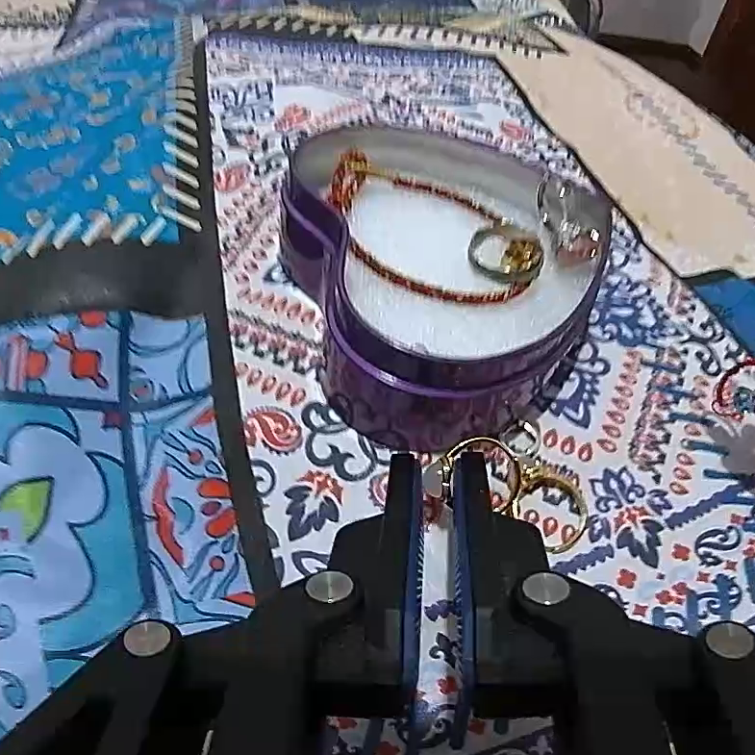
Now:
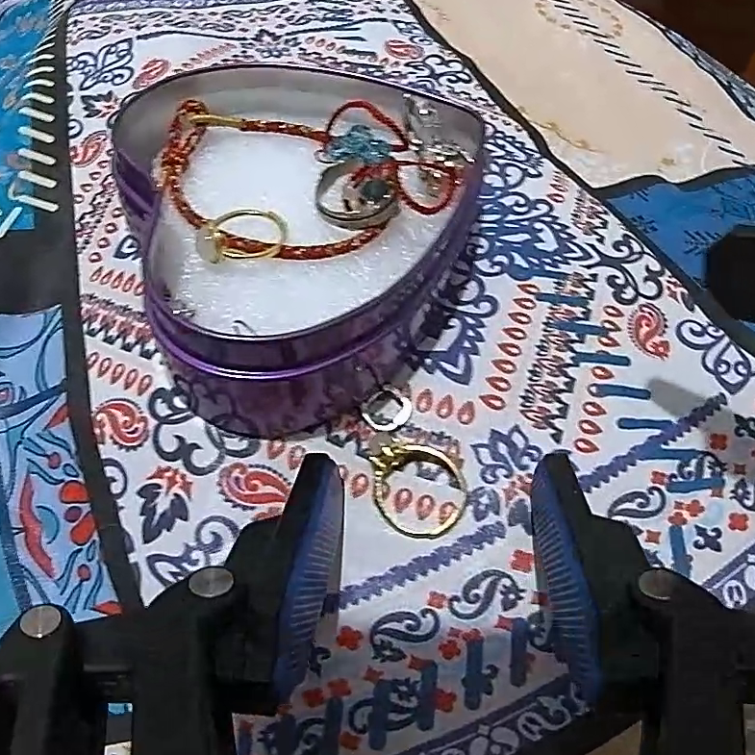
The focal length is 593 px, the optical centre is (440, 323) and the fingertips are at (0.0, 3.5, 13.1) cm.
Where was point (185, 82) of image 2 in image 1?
[335, 133]
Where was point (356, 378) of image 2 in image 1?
[495, 412]
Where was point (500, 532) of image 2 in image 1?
[610, 553]
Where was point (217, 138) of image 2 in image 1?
[373, 189]
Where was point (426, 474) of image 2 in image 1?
[551, 499]
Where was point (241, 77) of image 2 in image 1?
[385, 137]
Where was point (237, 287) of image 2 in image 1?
[407, 318]
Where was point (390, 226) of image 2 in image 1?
[532, 286]
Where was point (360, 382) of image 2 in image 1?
[497, 416]
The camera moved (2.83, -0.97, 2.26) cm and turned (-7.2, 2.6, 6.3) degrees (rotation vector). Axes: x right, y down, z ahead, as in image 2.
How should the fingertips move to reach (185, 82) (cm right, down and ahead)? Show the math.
In image 1: (335, 133)
Lens distortion: too large to triangulate
Estimated depth ≈ 14.8 cm
Right of the camera ≈ -7.3 cm
Down from the camera ≈ -6.9 cm
From the fingertips = (right, down, depth) − fingertips = (-7.3, -6.9, 14.8) − (0.0, 3.5, 13.1) = (-7.3, -10.4, 1.7) cm
Between the fingers? no
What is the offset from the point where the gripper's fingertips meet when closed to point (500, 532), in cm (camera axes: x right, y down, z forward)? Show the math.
In image 1: (610, 553)
Lens distortion: too large to triangulate
Estimated depth ≈ 12.2 cm
Right of the camera ≈ 1.3 cm
Down from the camera ≈ 4.5 cm
From the fingertips = (right, down, depth) − fingertips = (1.3, 4.5, 12.2) − (0.0, 3.5, 13.1) = (1.3, 1.0, -0.9) cm
Between the fingers? yes
